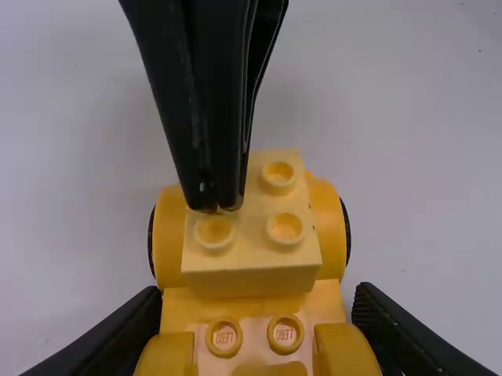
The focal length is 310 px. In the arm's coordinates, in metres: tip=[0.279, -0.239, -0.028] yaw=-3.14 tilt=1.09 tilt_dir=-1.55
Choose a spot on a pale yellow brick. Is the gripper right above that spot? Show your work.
Pale yellow brick: at (251, 262)
Where the gripper would land: (259, 301)
Offset right in the image: about 0.000 m
Offset up in the image: about -0.001 m
Image right, in the arm's axes = (cos(yaw), sin(yaw)) = (cos(-3.14), sin(-3.14)) = (-1.000, -0.002)
Image up, in the arm's axes = (-sin(yaw), cos(yaw)) = (0.002, -1.000)
Move = offset right * image right + offset up * image up = 0.000 * (-1.000, -0.002) + (-0.001) * (0.002, -1.000) = (0.000, 0.001) m
Goal = tip + move = (0.279, -0.239) + (0.000, 0.001) = (0.279, -0.238) m
Distance to move = sqrt(0.000^2 + 0.001^2) = 0.001 m
Lined up (within 0.02 m)? 0.001 < 0.02, so yes
